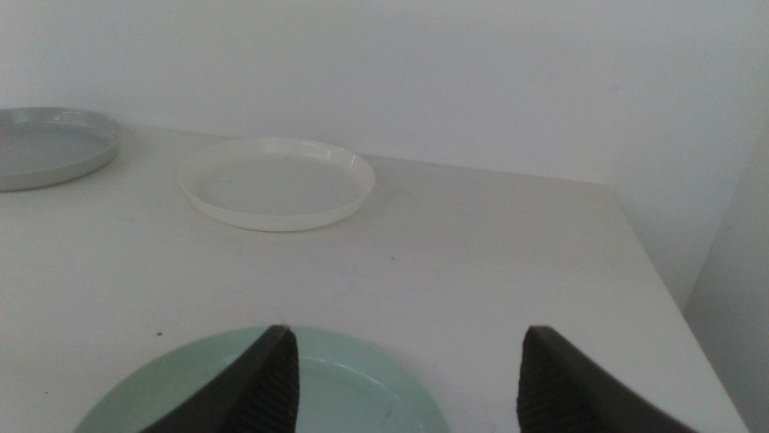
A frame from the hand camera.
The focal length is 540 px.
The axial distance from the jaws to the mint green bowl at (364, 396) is 15 centimetres.
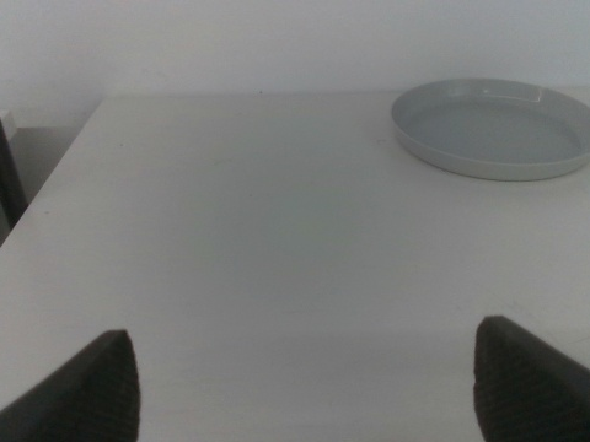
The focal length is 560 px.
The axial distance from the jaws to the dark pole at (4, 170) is 32 centimetres.
